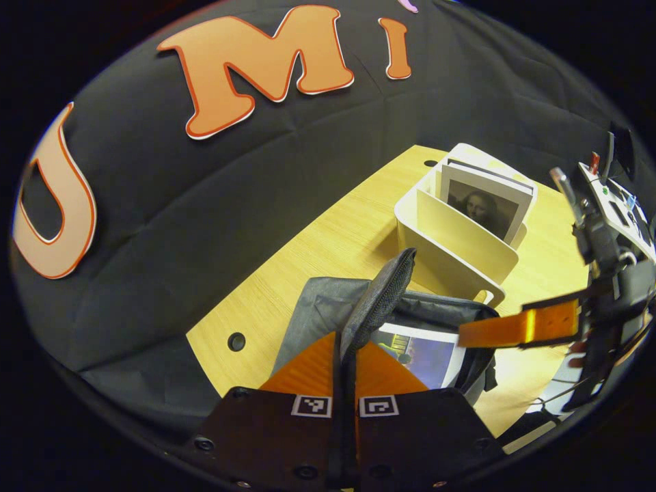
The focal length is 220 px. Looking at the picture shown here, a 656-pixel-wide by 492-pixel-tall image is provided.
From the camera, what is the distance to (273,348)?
43.5 cm

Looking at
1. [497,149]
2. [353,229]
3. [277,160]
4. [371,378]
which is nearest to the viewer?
[371,378]

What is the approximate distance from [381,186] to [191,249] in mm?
580

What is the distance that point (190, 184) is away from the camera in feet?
1.020

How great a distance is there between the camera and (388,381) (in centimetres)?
7.7

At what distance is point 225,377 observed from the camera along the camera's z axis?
1.347ft

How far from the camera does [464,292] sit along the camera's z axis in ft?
1.148

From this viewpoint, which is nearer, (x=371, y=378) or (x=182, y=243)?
(x=371, y=378)

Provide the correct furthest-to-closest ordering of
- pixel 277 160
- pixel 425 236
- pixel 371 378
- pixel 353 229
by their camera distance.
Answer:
pixel 353 229
pixel 277 160
pixel 425 236
pixel 371 378

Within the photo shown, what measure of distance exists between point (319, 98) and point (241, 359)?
69.5 centimetres

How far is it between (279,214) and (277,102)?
0.300 m

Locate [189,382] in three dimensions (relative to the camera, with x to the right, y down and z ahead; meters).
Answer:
(-0.414, 0.447, 0.419)

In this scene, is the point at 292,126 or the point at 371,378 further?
the point at 292,126

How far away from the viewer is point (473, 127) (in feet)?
2.708

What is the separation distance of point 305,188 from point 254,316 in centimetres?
38.6

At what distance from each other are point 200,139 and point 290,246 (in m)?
0.407

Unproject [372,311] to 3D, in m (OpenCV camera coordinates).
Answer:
(0.026, 0.043, 0.119)

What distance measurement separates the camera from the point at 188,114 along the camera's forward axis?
22.5 centimetres

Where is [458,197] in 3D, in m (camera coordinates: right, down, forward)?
(0.254, -0.110, 0.361)

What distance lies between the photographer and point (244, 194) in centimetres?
40.9

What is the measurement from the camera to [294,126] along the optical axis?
38.2 cm

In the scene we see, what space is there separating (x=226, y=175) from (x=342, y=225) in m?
0.355

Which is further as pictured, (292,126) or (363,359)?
(292,126)
